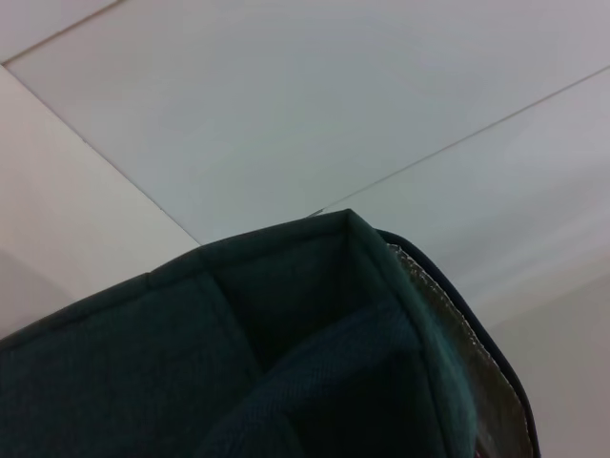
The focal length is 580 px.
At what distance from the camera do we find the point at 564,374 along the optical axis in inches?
61.45

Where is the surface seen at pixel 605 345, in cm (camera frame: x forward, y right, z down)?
(155.5, 81.2, 30.2)

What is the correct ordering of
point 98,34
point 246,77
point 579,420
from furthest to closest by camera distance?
point 579,420 → point 246,77 → point 98,34

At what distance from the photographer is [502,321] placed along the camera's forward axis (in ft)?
5.184

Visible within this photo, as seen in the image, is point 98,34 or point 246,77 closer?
point 98,34

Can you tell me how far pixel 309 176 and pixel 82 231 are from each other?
281 millimetres

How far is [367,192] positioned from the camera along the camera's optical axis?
0.703 metres

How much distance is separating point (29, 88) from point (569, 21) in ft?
1.599

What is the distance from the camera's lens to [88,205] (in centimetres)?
43.0

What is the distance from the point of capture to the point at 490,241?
1.010 metres

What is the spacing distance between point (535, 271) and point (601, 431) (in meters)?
0.553

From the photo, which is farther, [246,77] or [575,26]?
[575,26]

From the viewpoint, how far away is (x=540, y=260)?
1.216 m

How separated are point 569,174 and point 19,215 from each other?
0.794 metres

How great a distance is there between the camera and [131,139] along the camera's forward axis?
1.595 feet

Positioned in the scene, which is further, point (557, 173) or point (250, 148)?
point (557, 173)

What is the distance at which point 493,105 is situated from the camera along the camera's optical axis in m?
0.644

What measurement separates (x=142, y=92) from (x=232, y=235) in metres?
0.254

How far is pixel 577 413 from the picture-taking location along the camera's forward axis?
5.021 feet

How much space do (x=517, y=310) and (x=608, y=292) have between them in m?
0.268

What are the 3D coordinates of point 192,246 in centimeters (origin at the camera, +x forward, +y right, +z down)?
(63.6, -11.7, 1.6)

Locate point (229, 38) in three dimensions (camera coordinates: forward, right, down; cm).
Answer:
(43.3, -5.2, -14.3)

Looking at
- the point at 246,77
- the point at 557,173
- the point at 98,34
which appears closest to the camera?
the point at 98,34
